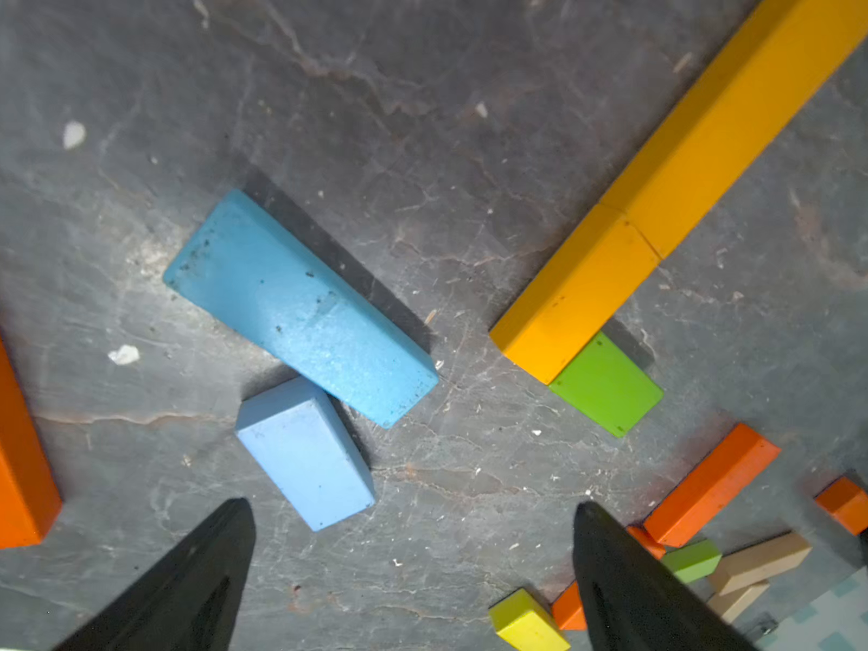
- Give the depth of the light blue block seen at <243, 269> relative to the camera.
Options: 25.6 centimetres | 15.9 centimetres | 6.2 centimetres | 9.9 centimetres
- 9.9 centimetres
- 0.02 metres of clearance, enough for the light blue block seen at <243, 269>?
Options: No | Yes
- No
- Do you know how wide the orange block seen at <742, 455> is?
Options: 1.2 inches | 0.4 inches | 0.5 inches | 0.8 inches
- 1.2 inches
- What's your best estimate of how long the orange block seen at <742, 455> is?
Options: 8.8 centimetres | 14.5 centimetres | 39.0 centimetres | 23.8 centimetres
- 8.8 centimetres
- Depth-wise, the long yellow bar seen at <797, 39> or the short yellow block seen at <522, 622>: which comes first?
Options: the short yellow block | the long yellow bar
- the long yellow bar
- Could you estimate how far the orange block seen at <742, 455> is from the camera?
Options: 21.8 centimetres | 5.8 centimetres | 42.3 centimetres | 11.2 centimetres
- 21.8 centimetres
